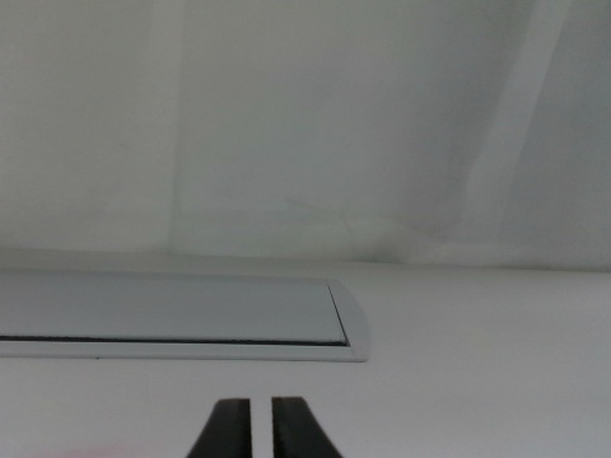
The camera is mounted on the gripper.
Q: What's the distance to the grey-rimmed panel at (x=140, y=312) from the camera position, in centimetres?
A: approx. 44.6cm
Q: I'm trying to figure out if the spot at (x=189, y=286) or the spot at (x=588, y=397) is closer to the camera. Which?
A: the spot at (x=588, y=397)
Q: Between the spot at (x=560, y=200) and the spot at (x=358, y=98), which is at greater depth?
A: the spot at (x=560, y=200)
